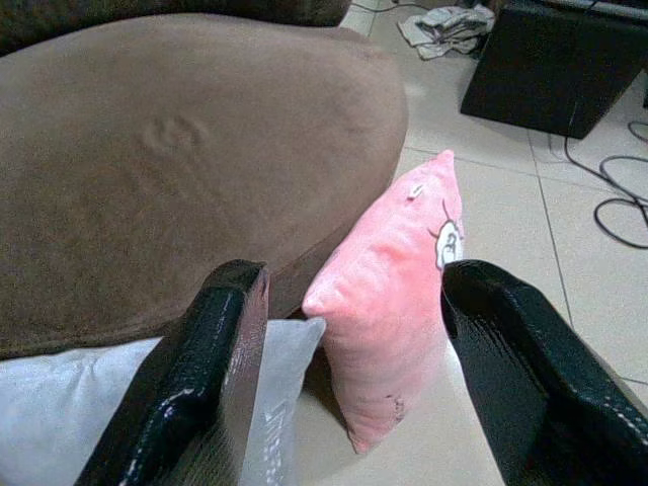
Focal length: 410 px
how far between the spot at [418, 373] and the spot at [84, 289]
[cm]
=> Around 37.7 cm.
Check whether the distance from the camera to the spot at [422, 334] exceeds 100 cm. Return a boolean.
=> false
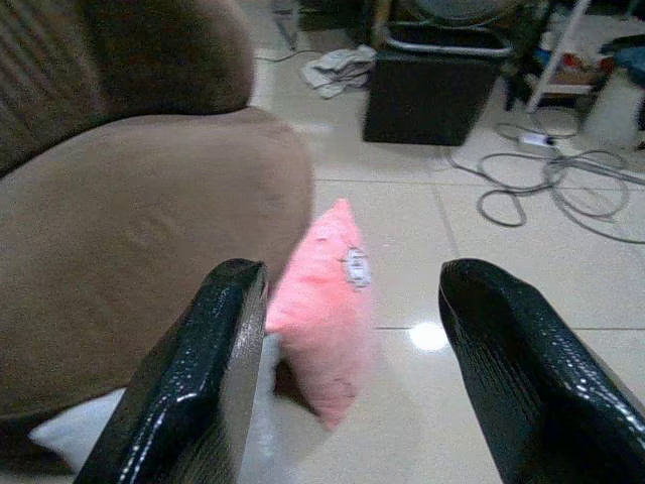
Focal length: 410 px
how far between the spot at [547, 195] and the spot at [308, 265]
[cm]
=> Around 100.0 cm.
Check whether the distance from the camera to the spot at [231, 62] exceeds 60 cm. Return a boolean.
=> true
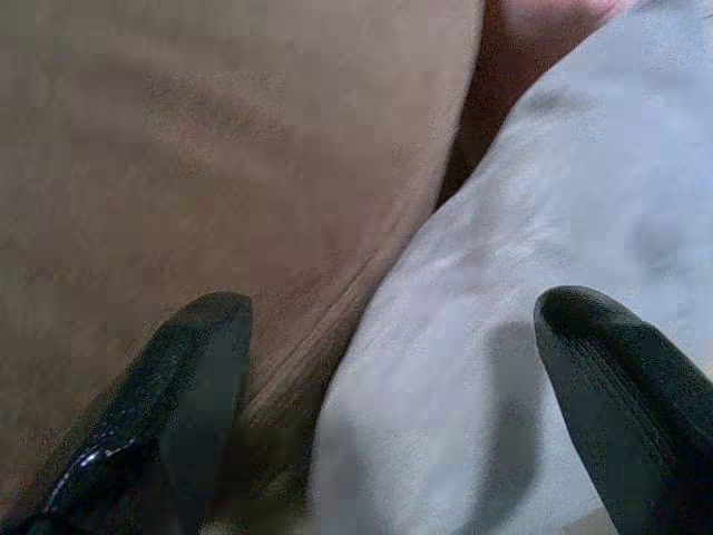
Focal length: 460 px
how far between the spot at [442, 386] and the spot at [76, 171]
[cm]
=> Around 12.6 cm.
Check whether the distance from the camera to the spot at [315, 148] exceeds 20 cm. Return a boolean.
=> false
